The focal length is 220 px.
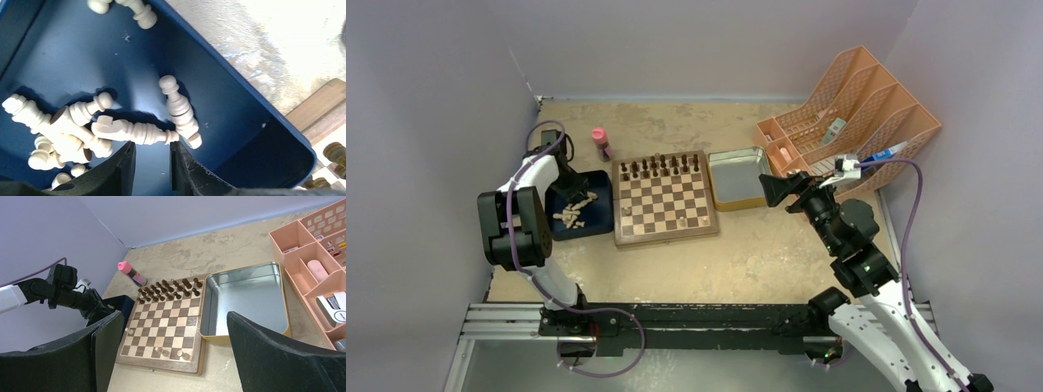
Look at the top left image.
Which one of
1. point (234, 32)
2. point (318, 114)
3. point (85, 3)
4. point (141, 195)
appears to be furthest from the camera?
point (141, 195)

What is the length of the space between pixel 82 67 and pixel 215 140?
0.400 feet

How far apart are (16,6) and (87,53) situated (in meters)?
0.056

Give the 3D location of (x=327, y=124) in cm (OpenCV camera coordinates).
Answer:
(11.9, 2.0, 17.0)

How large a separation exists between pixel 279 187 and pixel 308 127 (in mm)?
54

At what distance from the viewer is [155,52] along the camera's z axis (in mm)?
145

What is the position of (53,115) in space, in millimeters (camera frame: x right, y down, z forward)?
(-85, 12, 154)

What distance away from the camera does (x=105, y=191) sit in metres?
0.068

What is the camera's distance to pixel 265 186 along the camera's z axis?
6.26 inches

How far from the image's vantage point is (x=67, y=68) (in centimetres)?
14.0

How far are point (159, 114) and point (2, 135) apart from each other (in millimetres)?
116

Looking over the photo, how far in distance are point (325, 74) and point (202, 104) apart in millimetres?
102

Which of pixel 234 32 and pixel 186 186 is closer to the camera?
pixel 186 186

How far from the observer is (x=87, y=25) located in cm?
13.0

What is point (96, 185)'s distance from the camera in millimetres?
71

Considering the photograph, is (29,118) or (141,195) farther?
(141,195)

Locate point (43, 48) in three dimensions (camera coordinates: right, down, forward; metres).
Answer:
(-0.079, -0.030, 0.132)

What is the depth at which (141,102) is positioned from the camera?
0.529 feet

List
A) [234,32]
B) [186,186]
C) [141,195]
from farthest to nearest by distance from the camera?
[141,195], [234,32], [186,186]

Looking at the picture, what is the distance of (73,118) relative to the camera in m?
0.142

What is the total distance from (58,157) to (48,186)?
0.157 feet

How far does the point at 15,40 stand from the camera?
0.113 metres
